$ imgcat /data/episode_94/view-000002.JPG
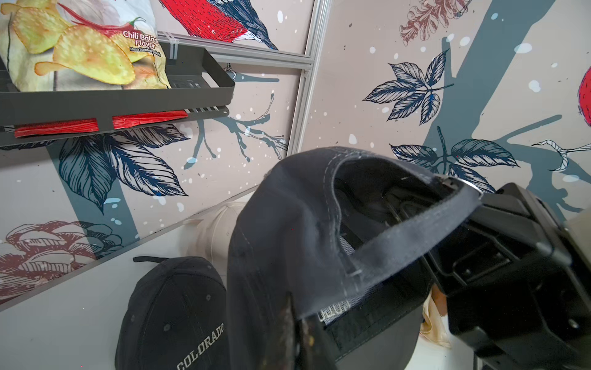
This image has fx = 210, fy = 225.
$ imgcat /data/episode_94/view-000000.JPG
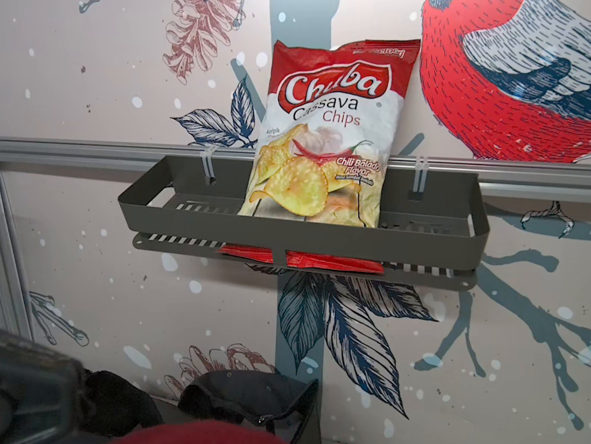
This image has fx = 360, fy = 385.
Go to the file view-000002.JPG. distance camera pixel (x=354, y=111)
about 68.5 cm

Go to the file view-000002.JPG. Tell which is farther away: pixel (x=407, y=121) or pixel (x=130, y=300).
pixel (x=407, y=121)

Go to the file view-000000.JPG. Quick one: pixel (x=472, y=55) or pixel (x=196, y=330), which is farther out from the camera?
pixel (x=196, y=330)

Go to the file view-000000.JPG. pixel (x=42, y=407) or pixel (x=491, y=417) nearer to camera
pixel (x=42, y=407)

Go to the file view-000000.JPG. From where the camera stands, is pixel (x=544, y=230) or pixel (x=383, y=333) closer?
pixel (x=544, y=230)

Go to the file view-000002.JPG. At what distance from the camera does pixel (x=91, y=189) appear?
about 43.3 cm

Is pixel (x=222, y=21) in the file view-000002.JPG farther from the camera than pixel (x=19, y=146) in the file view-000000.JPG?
no

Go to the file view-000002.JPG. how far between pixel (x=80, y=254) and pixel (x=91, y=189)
about 14.7 cm

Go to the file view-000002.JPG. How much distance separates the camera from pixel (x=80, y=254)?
about 45.8 cm

